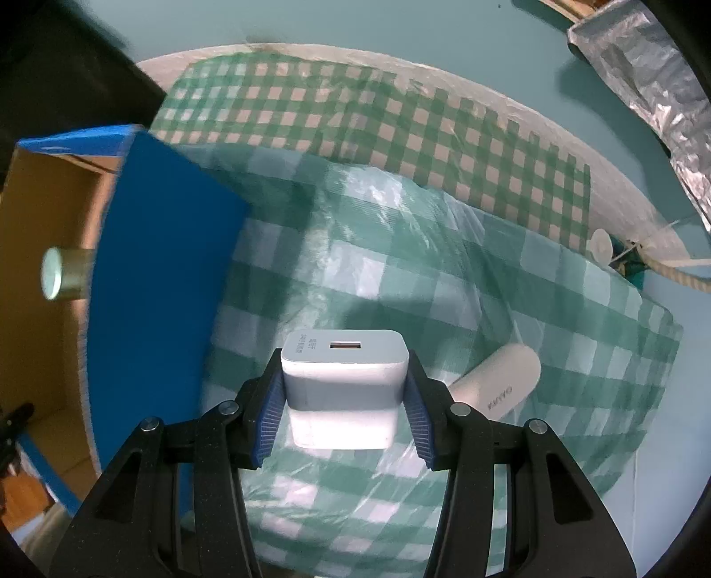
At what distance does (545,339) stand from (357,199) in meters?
0.172

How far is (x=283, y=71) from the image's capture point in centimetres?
50.4

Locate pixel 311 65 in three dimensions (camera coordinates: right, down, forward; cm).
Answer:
(-7.7, -52.9, 49.1)

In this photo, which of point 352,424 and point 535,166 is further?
point 535,166

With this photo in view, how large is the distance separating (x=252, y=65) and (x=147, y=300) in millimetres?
723

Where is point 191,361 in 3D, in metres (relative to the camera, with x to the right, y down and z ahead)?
(-0.101, 0.049, 0.157)

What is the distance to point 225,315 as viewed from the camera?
6.99 inches

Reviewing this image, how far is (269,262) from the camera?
0.175 m

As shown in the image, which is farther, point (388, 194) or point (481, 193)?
point (481, 193)

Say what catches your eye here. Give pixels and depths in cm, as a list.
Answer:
- checked cloth (400, 276): 17.0 cm

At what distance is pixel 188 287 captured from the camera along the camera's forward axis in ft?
0.440

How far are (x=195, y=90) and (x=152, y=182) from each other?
0.755 m

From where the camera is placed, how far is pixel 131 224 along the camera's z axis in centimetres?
7.7

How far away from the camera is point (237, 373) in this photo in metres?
0.178

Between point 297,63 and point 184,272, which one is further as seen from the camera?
point 297,63

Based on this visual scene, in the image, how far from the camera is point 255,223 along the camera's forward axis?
17.4cm

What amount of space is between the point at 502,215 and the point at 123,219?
2.016 ft

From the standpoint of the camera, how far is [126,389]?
93mm
